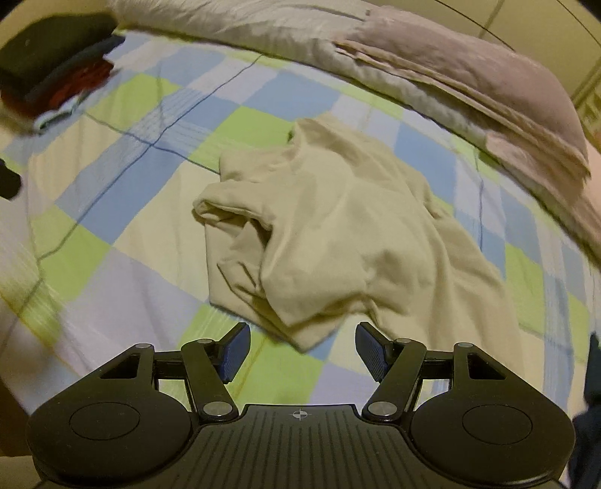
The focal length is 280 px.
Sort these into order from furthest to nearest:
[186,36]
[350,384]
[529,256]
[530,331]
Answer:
1. [186,36]
2. [529,256]
3. [530,331]
4. [350,384]

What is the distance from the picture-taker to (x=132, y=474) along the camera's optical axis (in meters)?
0.033

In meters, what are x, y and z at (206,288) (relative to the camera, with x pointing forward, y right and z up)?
(0.302, -0.101, -0.029)

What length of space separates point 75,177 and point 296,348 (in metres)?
0.407

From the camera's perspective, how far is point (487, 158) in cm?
56.9

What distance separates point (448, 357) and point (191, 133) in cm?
46.2

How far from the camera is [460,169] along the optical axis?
52.0cm

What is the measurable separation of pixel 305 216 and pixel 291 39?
20.50 inches

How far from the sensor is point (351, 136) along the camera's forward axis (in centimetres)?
47.2

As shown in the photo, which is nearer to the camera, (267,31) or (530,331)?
(530,331)

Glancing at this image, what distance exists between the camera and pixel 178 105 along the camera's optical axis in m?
0.433

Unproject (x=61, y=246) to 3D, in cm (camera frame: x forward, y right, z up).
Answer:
(27.1, -30.7, 2.0)

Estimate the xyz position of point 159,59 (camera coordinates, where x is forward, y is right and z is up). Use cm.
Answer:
(49.8, -33.8, 49.5)

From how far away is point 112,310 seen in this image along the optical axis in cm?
26.1

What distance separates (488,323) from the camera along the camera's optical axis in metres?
0.355

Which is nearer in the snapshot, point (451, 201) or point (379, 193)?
point (379, 193)

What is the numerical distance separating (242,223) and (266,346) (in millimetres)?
143

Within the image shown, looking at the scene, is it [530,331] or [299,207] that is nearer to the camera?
[299,207]

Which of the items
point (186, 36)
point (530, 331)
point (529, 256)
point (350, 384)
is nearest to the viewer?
point (350, 384)

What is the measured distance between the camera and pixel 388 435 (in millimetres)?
50

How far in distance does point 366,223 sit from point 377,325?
123mm

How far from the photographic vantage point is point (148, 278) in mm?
289

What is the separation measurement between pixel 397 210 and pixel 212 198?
0.245 meters
